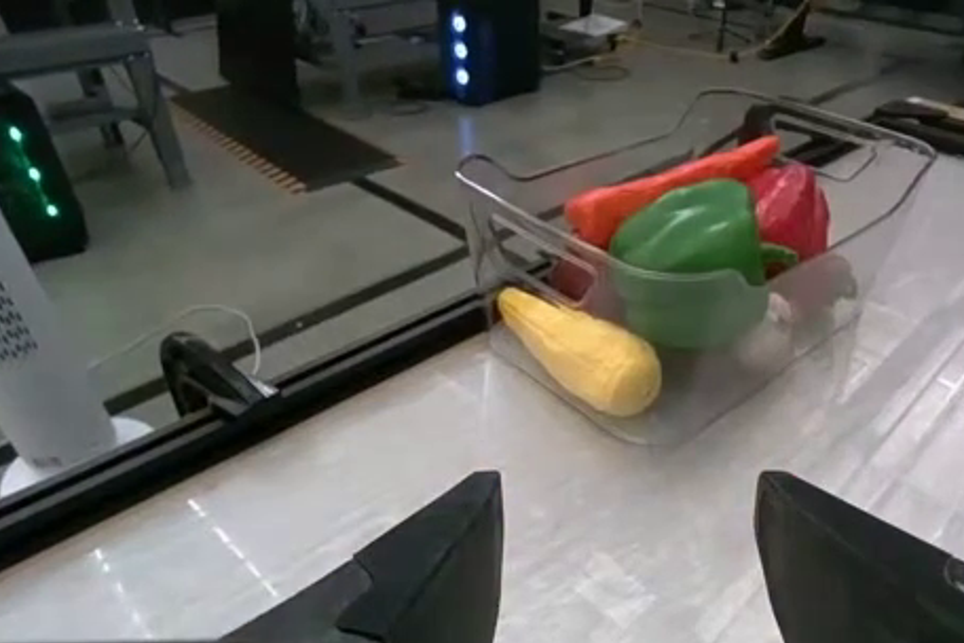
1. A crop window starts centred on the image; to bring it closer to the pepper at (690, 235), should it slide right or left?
right
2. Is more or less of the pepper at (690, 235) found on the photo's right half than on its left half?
more
